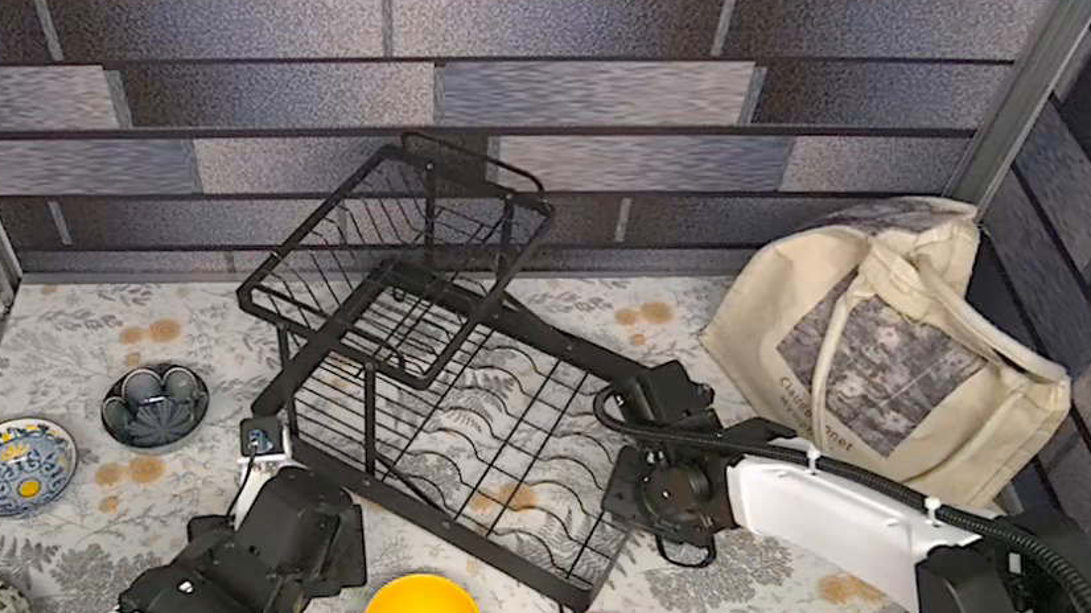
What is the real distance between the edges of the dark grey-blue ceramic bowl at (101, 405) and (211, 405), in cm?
12.3
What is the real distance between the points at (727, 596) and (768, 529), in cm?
33.7
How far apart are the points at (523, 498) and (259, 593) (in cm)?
45.0
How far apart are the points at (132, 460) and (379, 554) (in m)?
0.299
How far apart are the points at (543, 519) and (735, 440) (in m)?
0.343
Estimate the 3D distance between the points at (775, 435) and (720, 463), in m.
0.050
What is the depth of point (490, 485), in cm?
104.1
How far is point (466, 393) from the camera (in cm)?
112.3
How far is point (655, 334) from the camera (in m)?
1.180
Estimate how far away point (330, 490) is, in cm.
66.4
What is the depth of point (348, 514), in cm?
64.7
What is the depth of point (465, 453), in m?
1.061
